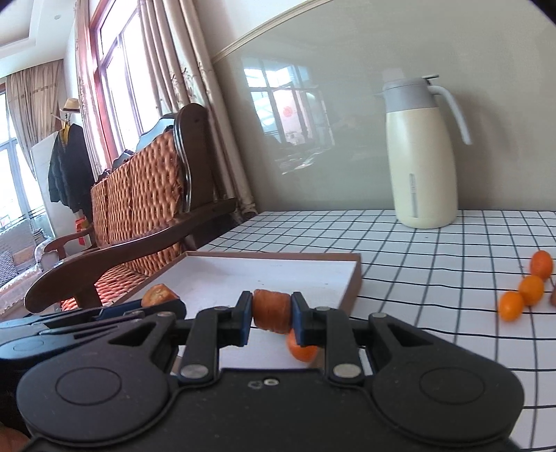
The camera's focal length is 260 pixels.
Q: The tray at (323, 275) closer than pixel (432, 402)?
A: no
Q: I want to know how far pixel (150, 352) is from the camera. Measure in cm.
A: roughly 6.2 cm
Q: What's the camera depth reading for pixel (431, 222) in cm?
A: roughly 40.3 cm
